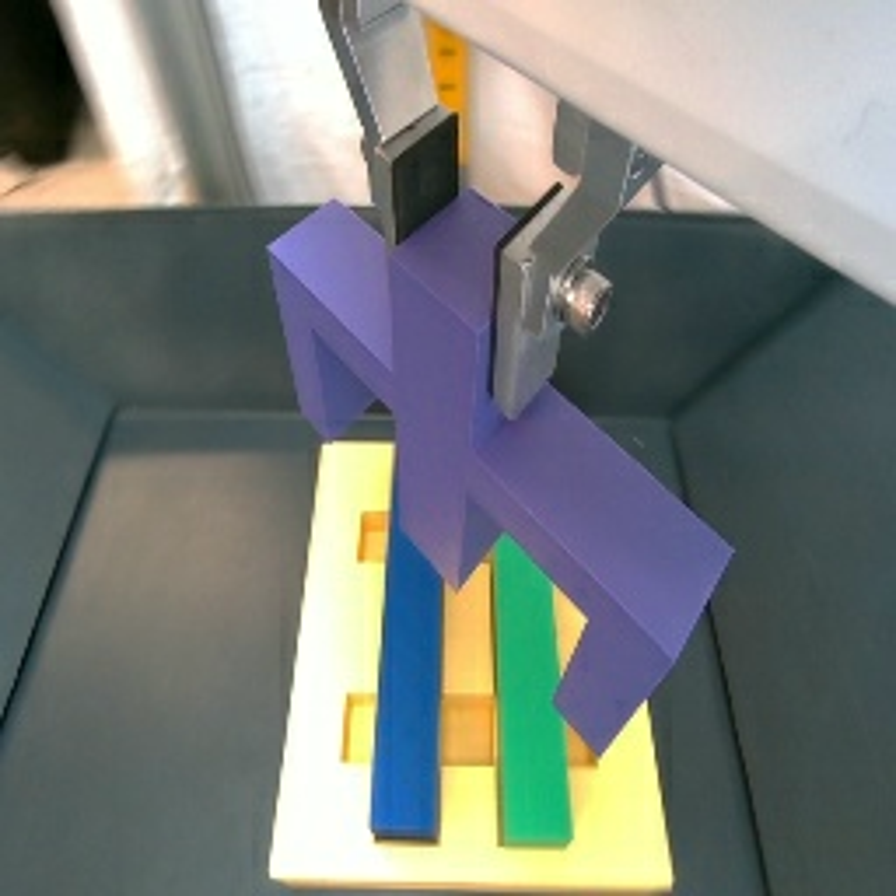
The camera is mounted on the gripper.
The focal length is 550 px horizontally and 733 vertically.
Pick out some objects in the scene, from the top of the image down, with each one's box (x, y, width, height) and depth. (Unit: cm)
yellow board: [270, 444, 402, 448]; 31.7 cm
blue block: [371, 494, 73, 346]; 33.1 cm
green block: [494, 536, 80, 311]; 31.6 cm

